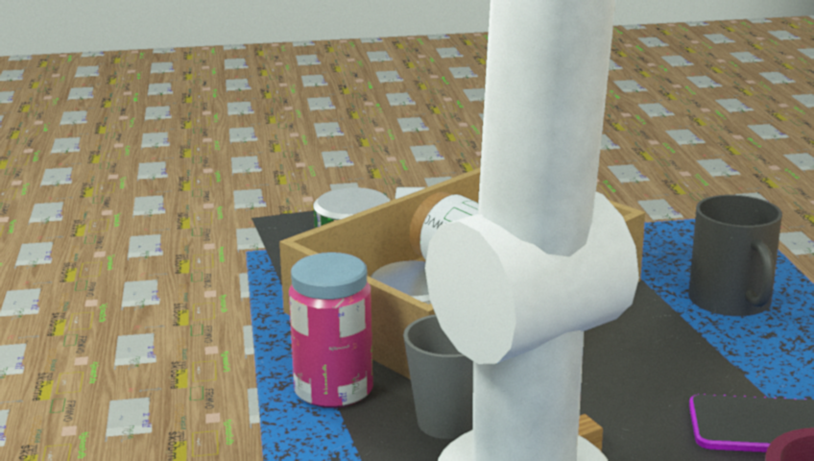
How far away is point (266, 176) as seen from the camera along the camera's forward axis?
13.526 feet

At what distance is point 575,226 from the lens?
0.788 metres

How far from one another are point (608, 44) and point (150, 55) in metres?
4.949

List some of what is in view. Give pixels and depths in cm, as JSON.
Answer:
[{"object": "jar", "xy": [331, 329], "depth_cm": 100.4}, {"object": "cup", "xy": [439, 380], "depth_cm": 96.7}]

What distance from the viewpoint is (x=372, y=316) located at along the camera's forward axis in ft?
3.598

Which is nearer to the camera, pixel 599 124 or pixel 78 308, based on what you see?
pixel 599 124

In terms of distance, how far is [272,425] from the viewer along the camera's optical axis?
1017mm

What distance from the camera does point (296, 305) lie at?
1.010 meters

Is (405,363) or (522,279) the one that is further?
(405,363)

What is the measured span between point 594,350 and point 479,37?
4683mm

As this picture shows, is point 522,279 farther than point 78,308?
No

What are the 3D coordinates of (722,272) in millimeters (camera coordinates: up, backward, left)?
(-39, -1170, -297)

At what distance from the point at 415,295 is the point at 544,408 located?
32.6cm

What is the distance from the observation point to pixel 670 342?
3.735ft

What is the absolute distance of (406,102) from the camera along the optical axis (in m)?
4.836

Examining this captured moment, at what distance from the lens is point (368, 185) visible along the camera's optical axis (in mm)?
4034

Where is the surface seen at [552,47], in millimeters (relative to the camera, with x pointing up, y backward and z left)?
(107, -728, -85)

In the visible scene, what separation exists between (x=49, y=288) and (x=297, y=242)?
2363mm
